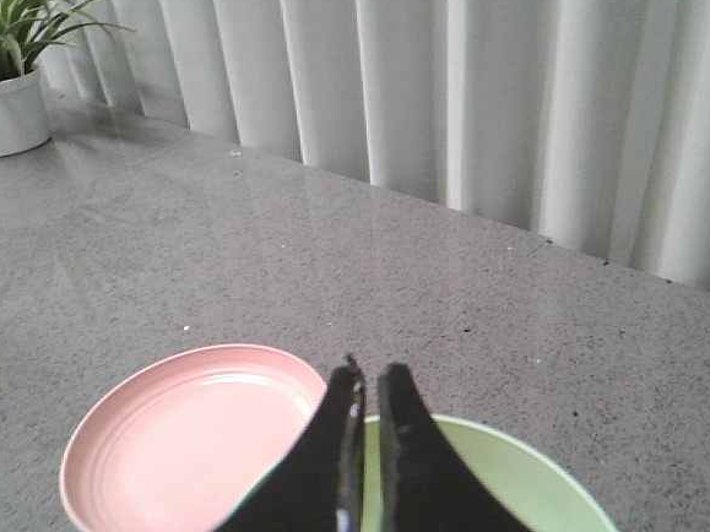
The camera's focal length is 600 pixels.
3D dist pixel (328, 352) to pixel (368, 320) = 0.058 m
3D dist pixel (366, 120) to pixel (471, 211) = 0.197 m
3D dist pixel (0, 81) to pixel (531, 109) = 0.913 m
pixel (0, 81) distance from lens = 1.054 m
range to pixel (328, 352) = 0.557 m
camera depth of pixel (471, 211) = 0.772 m
depth reading for pixel (366, 120) = 0.828 m
